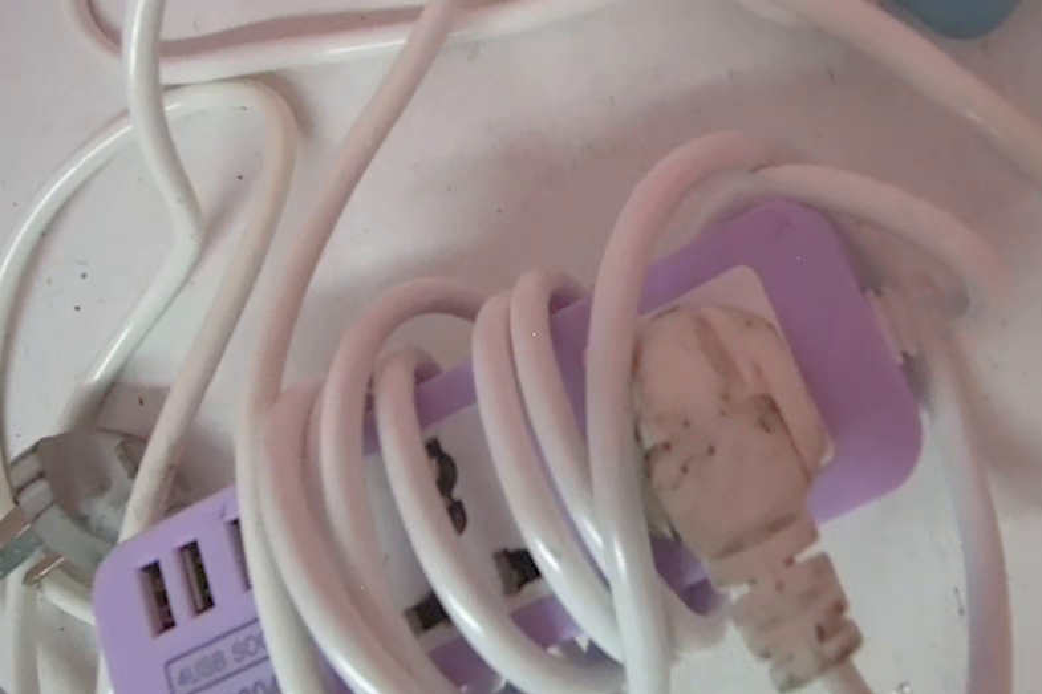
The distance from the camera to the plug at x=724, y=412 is 125 millimeters.
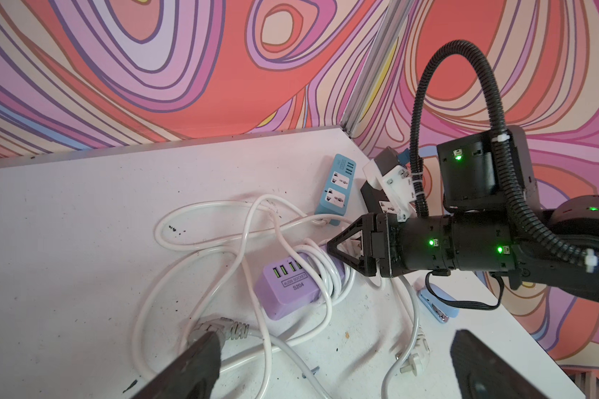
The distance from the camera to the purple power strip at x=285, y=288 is 266 millimeters.
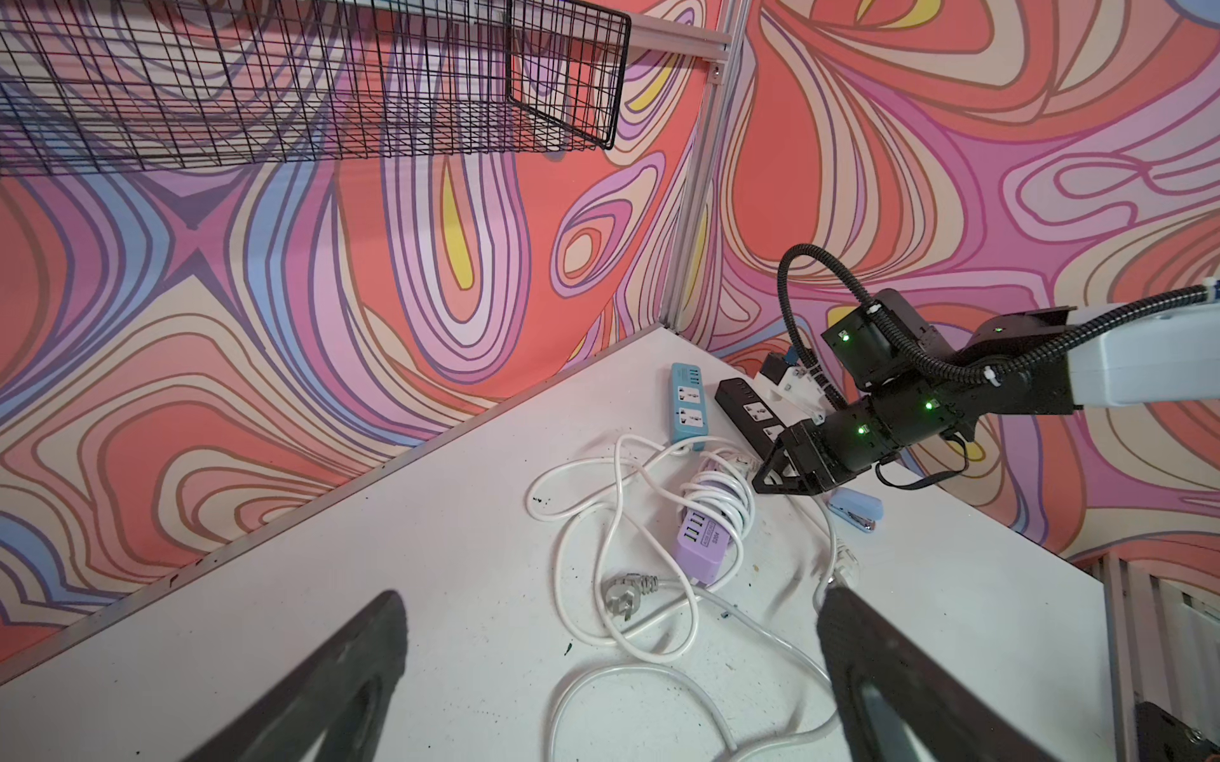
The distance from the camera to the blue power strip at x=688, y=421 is 626 millimeters.
